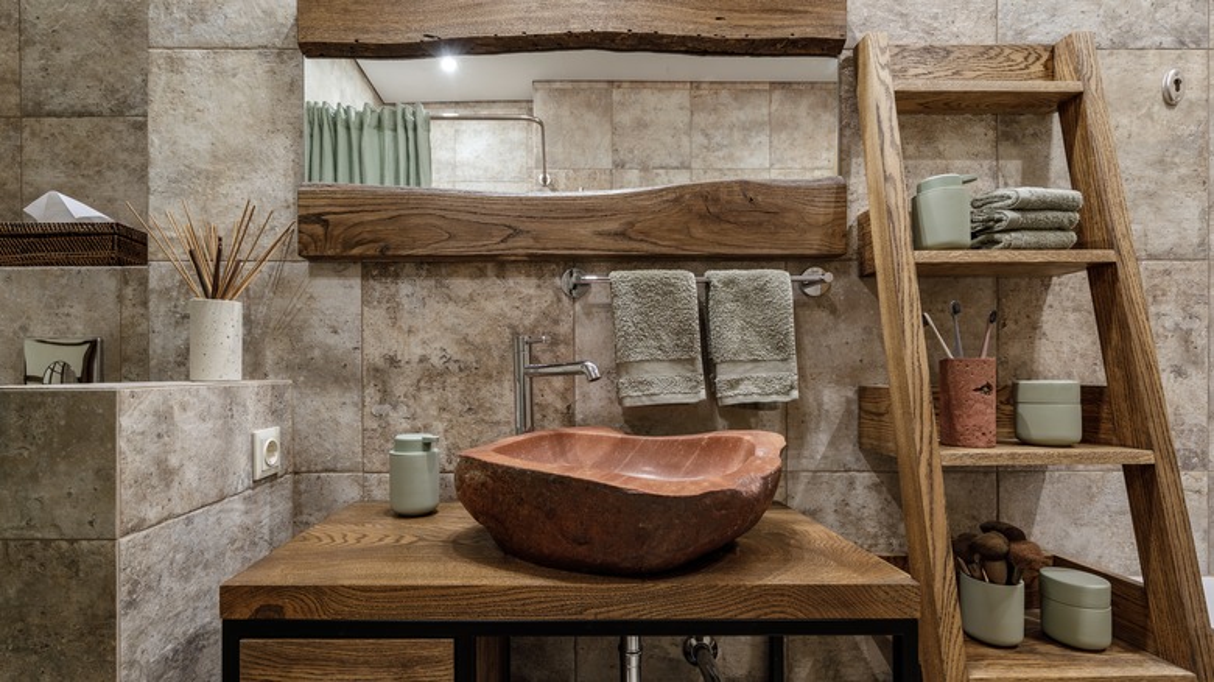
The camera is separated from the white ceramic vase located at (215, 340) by 1156 mm.
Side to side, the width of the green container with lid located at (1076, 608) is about 111 mm.
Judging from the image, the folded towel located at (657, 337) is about 207 mm long.
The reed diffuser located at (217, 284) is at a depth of 1169 mm.
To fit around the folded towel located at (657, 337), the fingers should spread 130 mm.
